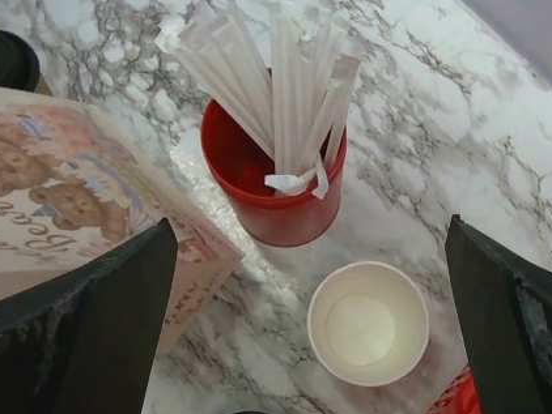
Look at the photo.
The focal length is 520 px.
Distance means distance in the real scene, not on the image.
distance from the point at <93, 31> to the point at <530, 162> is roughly 50.0 centimetres
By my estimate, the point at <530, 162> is 50.0 centimetres from the camera.
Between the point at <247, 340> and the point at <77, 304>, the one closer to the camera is the point at <77, 304>.
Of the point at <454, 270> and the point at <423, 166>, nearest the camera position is the point at <454, 270>.
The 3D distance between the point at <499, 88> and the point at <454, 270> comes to 45.6 centimetres.
